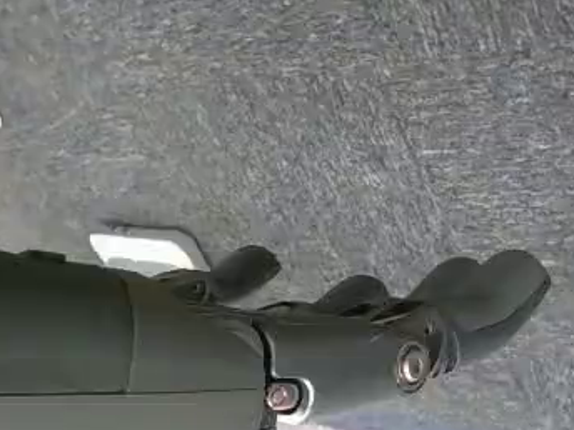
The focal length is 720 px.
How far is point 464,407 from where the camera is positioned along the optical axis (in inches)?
45.85

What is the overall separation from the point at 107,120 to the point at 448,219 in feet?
1.885

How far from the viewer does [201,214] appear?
1.207m

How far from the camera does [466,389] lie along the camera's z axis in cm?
112.5

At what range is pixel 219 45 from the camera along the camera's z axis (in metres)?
0.920

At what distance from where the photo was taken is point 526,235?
2.786 ft

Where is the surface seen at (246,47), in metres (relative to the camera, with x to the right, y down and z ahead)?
(-0.049, -0.207, 0.893)

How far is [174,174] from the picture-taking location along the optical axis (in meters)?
1.166

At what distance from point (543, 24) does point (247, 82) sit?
1.305 ft

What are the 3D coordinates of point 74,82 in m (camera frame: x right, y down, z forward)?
(-0.328, -0.207, 1.145)

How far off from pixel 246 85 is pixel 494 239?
0.372 m

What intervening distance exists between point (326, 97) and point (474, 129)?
0.190m

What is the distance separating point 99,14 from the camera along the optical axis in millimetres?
1002

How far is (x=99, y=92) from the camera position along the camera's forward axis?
3.698ft

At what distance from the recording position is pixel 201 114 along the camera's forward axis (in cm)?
102.8

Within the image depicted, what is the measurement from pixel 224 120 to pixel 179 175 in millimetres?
185

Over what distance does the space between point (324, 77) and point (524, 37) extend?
0.835 ft

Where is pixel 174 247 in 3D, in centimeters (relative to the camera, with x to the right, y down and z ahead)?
(-19.4, 5.6, 128.6)
